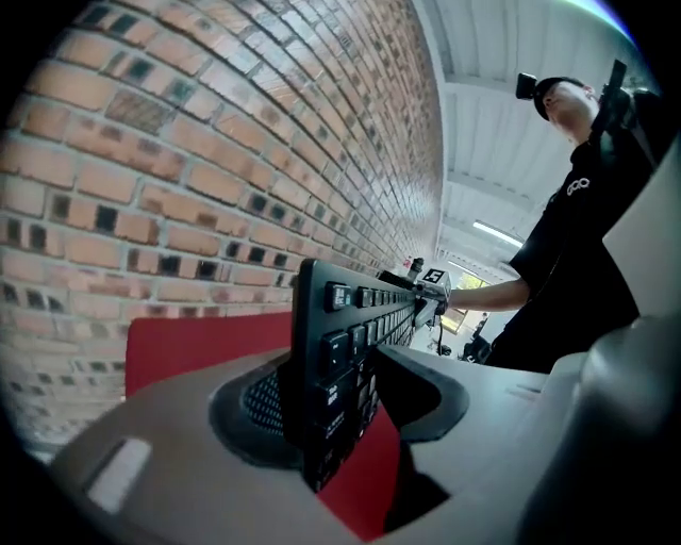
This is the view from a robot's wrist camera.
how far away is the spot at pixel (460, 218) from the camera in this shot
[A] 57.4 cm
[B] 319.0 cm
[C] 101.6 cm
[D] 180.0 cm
[B] 319.0 cm
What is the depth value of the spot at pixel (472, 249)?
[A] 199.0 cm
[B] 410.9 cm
[B] 410.9 cm
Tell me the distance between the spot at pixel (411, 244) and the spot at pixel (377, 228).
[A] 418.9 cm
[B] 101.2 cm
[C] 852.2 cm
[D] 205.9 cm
[B] 101.2 cm
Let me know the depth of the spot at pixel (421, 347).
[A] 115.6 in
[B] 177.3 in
[A] 115.6 in
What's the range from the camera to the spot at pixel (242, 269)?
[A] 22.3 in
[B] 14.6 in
[B] 14.6 in
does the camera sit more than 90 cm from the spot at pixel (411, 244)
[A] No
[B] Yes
[B] Yes
